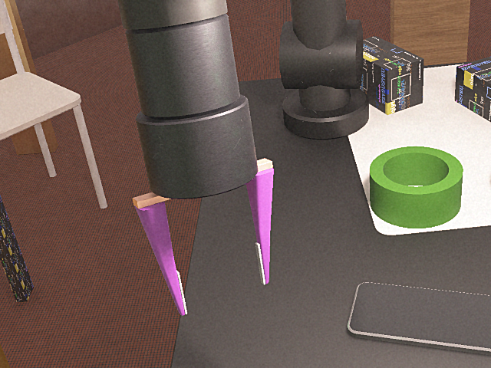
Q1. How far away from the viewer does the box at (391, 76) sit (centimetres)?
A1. about 100.5 cm

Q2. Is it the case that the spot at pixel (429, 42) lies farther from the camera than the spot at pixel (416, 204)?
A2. yes

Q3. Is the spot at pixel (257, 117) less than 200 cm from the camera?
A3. yes

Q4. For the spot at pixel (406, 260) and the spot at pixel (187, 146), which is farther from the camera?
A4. the spot at pixel (406, 260)

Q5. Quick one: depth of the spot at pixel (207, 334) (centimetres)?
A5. about 69.0 cm

